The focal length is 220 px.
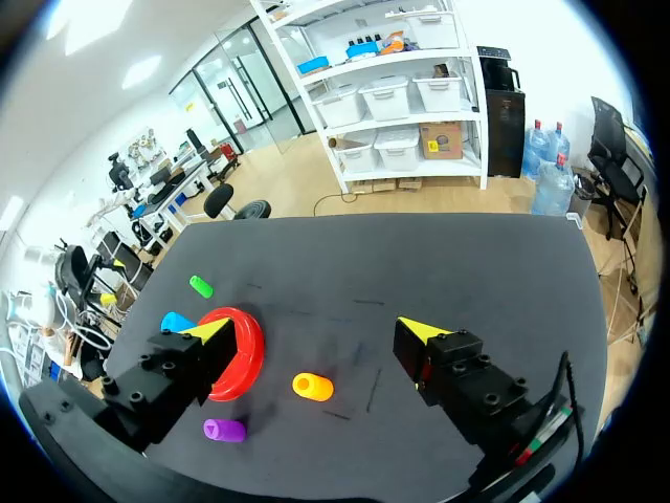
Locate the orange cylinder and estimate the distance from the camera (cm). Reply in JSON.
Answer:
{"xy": [313, 388], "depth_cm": 19.8}

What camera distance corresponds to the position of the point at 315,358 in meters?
0.27

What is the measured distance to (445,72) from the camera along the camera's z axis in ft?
2.94

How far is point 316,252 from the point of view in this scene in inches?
16.16

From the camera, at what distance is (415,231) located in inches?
13.91

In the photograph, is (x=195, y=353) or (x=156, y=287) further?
(x=156, y=287)

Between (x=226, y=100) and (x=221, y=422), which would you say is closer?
(x=221, y=422)

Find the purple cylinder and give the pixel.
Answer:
(223, 430)

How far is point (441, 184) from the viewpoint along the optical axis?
1450 mm

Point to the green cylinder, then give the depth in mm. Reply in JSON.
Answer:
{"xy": [199, 285], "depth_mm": 410}

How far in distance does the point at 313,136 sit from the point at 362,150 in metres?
1.99

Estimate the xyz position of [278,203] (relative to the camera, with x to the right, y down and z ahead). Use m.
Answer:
(-0.417, -0.393, 2.082)

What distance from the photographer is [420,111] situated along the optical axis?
1.08 meters

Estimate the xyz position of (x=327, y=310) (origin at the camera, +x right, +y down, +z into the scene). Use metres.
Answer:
(0.007, 0.098, 0.318)

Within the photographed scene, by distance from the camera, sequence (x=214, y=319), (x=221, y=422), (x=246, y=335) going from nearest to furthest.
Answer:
(x=221, y=422) < (x=246, y=335) < (x=214, y=319)

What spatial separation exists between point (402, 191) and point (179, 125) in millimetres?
4402

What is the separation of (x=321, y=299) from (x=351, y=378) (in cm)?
13.4

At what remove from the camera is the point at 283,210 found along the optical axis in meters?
1.97

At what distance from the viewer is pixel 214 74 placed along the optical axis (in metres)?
2.65

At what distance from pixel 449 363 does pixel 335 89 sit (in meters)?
1.75
